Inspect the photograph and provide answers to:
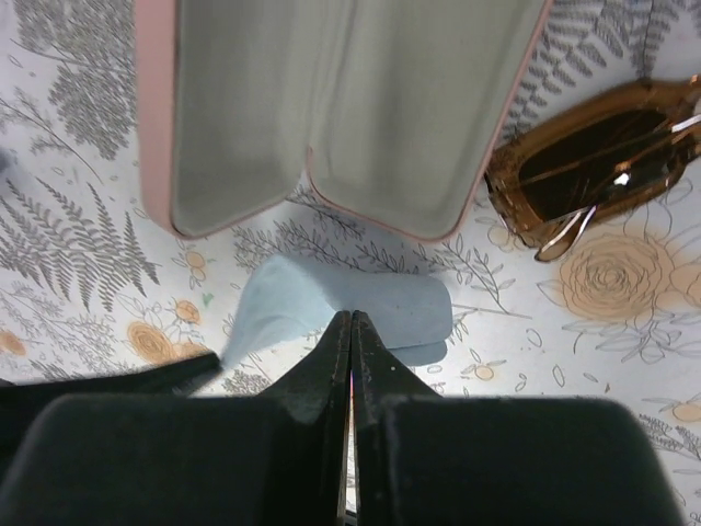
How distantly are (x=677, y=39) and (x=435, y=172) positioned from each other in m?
0.087

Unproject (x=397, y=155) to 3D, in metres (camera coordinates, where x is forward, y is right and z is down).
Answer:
(0.180, 0.018, -0.047)

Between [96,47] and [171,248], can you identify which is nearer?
[96,47]

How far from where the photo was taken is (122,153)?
0.231 m

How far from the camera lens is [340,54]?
0.554ft

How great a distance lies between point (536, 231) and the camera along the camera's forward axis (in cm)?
16.6

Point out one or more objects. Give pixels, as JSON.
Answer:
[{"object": "cloth", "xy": [372, 307]}]

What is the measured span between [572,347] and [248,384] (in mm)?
202

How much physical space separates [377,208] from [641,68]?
0.106 metres

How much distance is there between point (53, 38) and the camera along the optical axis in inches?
8.31

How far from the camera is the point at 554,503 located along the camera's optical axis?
2.8 cm

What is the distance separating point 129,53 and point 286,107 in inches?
3.60

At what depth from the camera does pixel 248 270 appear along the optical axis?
241 mm

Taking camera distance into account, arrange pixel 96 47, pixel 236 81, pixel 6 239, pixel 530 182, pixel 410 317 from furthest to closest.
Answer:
pixel 6 239 > pixel 96 47 > pixel 410 317 > pixel 530 182 > pixel 236 81

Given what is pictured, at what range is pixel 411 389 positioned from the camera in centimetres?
8.1

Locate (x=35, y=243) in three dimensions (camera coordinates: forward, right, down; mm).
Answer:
(298, -224, -17)

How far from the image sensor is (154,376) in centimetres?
16.6

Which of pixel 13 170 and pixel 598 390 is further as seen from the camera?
pixel 13 170
